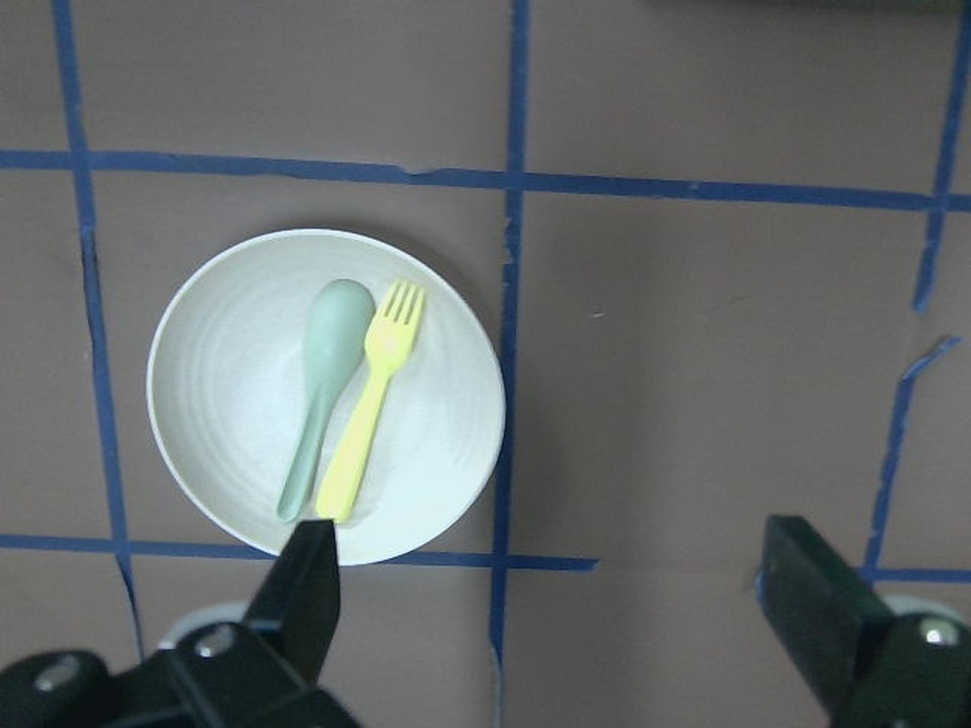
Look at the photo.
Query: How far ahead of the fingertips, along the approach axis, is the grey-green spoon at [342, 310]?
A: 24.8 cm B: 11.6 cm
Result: A: 24.8 cm
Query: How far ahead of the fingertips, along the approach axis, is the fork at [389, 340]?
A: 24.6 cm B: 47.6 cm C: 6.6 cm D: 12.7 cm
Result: A: 24.6 cm
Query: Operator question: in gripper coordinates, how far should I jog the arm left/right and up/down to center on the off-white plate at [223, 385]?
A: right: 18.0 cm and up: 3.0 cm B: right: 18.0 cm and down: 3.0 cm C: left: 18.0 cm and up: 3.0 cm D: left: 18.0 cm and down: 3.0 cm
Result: D: left: 18.0 cm and down: 3.0 cm
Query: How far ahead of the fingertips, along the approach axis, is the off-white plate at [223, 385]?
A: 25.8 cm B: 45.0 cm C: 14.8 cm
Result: A: 25.8 cm
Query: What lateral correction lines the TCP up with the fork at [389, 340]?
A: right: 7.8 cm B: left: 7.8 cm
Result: B: left: 7.8 cm
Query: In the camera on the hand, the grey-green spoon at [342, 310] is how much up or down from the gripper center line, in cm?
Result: Up: 1.7 cm.
